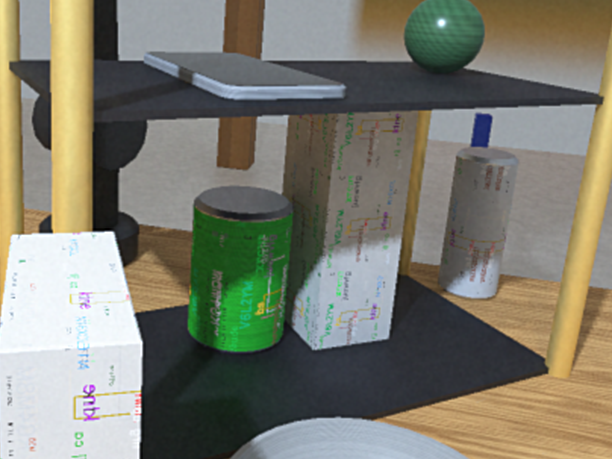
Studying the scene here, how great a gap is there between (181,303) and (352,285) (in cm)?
15.7

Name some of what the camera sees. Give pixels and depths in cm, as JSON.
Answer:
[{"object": "ball", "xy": [444, 34], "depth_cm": 51.7}, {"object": "box", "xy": [346, 221], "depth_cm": 51.8}, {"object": "can", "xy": [240, 268], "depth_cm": 49.9}]

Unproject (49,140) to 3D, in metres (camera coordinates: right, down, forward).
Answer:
(-0.236, -0.082, 0.625)

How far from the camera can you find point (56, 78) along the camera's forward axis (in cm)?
29.3

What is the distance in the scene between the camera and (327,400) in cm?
48.4

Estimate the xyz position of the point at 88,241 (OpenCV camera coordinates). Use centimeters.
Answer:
(-8.6, 0.5, 27.2)

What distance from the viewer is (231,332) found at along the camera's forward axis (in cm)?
51.6

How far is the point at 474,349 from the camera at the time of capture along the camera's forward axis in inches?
22.65

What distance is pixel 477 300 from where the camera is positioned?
2.213 feet

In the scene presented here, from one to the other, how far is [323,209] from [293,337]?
112 millimetres

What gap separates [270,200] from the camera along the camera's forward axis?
52.2cm

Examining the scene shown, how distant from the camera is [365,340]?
0.564 metres

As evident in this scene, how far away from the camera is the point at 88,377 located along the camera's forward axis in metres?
0.203

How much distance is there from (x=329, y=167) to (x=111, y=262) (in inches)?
10.46

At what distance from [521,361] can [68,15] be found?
42.8 centimetres
